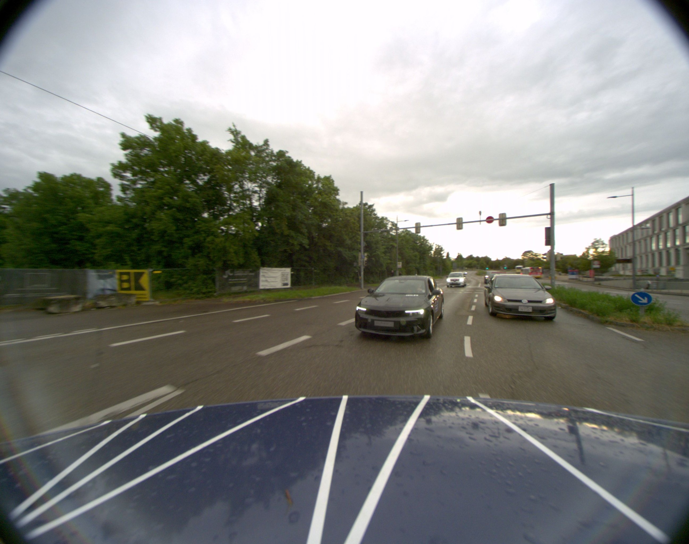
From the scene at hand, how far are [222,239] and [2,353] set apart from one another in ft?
35.4

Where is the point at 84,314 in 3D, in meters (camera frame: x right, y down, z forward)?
(-11.91, 1.81, 11.01)

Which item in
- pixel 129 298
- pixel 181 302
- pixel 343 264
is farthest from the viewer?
pixel 343 264

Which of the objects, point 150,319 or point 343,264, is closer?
point 150,319

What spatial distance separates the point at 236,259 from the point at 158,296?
4854mm

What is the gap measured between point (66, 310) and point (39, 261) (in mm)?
21160

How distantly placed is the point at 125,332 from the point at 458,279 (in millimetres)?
25855

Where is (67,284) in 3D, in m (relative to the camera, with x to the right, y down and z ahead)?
(-14.91, 0.51, 12.98)

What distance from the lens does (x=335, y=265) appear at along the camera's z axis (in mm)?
27137

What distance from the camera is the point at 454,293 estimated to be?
20160 millimetres

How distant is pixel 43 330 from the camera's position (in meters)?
7.85

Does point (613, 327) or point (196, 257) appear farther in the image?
point (196, 257)

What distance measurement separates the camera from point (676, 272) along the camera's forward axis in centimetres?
4725

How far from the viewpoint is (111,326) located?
28.1 ft

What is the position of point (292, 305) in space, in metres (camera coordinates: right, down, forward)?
(-2.90, 1.68, 13.11)

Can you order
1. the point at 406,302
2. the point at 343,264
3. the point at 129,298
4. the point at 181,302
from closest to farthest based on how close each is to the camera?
the point at 406,302 → the point at 129,298 → the point at 181,302 → the point at 343,264

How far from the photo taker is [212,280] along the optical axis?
16.0 metres

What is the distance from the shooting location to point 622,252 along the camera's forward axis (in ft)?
252

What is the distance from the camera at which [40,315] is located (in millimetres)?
10809

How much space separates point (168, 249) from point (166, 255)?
587 mm

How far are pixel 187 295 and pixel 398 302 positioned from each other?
13.9 m

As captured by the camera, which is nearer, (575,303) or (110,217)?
(575,303)

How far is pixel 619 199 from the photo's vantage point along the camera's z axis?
24776mm
